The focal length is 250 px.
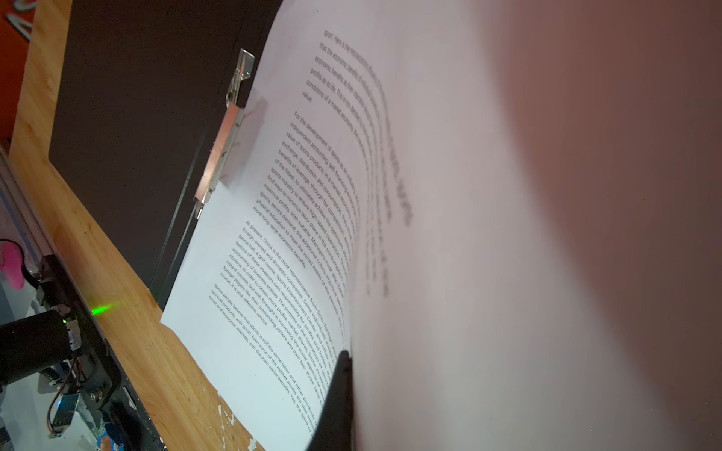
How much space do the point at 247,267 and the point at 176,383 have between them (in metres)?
0.171

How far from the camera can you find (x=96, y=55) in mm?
258

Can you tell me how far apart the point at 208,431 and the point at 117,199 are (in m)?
0.242

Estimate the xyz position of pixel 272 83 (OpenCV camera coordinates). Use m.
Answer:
(-0.055, -0.087, 0.174)

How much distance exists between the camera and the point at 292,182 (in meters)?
0.176

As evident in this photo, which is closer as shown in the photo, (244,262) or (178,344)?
(244,262)

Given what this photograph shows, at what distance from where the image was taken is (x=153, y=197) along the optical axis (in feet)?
0.797

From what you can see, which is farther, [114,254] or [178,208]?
[114,254]

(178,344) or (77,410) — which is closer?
(178,344)

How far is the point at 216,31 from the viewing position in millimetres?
192

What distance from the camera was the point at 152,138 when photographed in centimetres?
23.4

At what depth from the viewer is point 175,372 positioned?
26.1cm

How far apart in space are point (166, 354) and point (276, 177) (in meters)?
0.229

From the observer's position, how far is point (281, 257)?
0.610ft

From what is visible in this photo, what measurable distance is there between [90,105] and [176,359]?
26.9 centimetres

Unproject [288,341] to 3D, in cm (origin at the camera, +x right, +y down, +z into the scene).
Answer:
(-5.0, 8.8, 19.3)

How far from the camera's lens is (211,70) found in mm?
198
